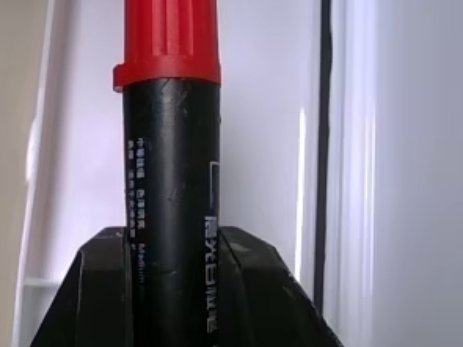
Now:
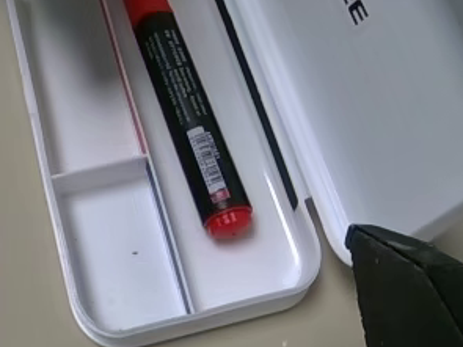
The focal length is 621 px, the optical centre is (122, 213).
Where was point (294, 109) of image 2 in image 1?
[361, 294]
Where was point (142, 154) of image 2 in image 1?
hidden
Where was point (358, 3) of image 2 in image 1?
out of view
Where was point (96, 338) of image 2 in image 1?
out of view
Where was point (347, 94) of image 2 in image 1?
[436, 343]
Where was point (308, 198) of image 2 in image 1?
out of view
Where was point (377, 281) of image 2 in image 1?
on the gripper
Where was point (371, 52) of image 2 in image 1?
out of view
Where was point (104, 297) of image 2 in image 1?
out of view
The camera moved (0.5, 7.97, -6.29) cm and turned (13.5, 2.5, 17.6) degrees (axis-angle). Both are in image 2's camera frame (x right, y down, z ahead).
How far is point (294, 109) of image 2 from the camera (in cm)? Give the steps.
Same point in image 1: (361, 294)
Lens distortion: small
With the camera's turn undone = (361, 294) rotated by (-13.5, -2.5, -17.6) degrees = (377, 369)
Parallax in y = 369 - 109 = 260 px
Pixels from centre = 369 - 213 = 156 px
Depth = (focal length · move down - pixels from centre · move ahead) / parallax = (621 · 7.97 - 156 · (-6.29)) / 260 = (4949.37 - (-981.24)) / 260 = 5930.61 / 260 = 22.8 cm
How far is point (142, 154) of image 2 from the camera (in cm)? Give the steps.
Same point in image 1: hidden, so can't triangulate
Depth ≈ 22.7 cm
